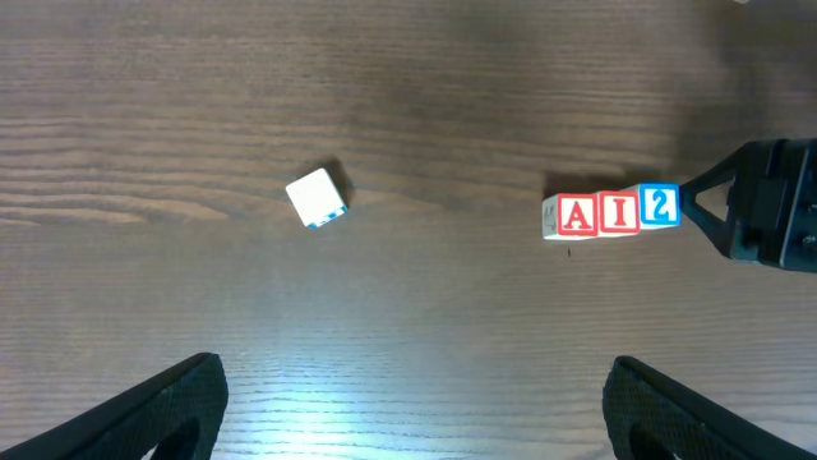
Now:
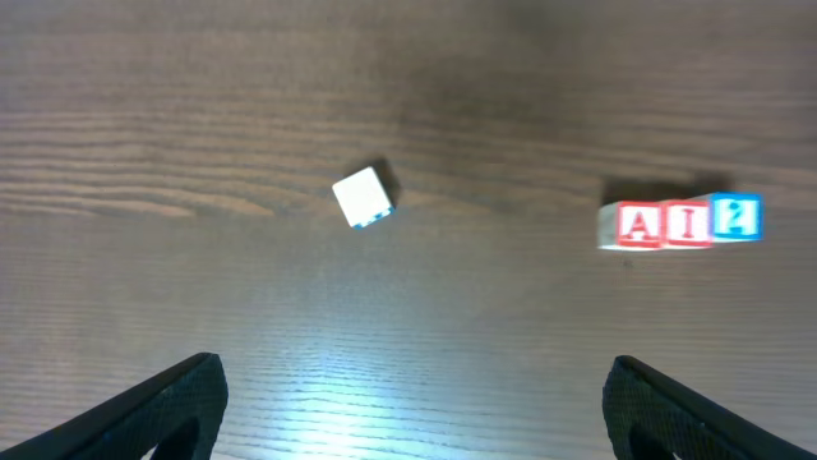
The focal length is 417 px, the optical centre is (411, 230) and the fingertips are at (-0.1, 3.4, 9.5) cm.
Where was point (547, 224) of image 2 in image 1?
[493, 217]
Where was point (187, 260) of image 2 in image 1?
[137, 267]
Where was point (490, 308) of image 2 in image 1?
[444, 300]
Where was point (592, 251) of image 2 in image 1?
[536, 241]
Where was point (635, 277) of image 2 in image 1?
[575, 265]
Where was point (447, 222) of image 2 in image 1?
[399, 219]
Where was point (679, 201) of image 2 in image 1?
[611, 192]
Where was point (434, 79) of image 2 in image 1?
[383, 83]
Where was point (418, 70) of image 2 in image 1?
[367, 74]
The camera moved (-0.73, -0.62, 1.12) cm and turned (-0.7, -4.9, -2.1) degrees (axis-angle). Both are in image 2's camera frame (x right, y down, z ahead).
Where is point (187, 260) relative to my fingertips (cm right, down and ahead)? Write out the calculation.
Match in image 1: (137, 267)
Lens distortion: small, but the point shifts too little to triangulate reliably
Depth by eye ≈ 30.5 cm
Right of the camera ≈ -16.6 cm
Down from the camera ≈ 2.2 cm
From the fingertips = (right, down, depth) − fingertips = (-16.6, 2.2, 30.5) − (-0.1, 3.4, 9.5) = (-16.5, -1.2, 21.0) cm
Between the fingers? no
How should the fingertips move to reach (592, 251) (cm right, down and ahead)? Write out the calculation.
Match in image 1: (536, 241)
Lens distortion: small, but the point shifts too little to triangulate reliably
Depth by eye ≈ 29.6 cm
Right of the camera ≈ 13.0 cm
Down from the camera ≈ 1.5 cm
From the fingertips = (right, down, depth) − fingertips = (13.0, 1.5, 29.6) − (-0.1, 3.4, 9.5) = (13.1, -1.9, 20.1) cm
Between the fingers? no
